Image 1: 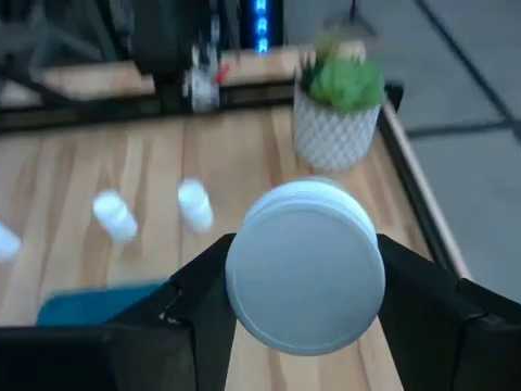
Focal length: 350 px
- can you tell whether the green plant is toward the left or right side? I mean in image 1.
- Right
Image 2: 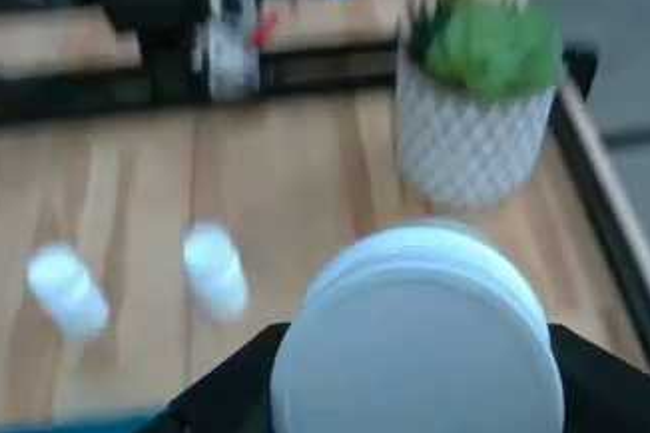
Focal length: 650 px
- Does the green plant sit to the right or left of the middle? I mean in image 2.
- Right
